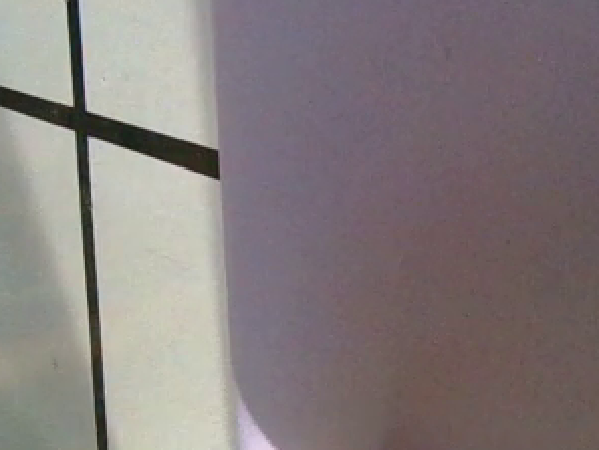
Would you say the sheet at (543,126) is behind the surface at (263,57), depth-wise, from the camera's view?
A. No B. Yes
A
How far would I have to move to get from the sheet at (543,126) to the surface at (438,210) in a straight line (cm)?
1.6 centimetres.
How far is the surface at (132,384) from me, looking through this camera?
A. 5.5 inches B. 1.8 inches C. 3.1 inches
A
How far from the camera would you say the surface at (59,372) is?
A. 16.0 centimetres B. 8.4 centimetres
A
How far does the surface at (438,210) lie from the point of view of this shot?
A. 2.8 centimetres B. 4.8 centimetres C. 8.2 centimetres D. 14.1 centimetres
C
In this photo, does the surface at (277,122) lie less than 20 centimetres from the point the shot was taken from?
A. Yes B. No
A
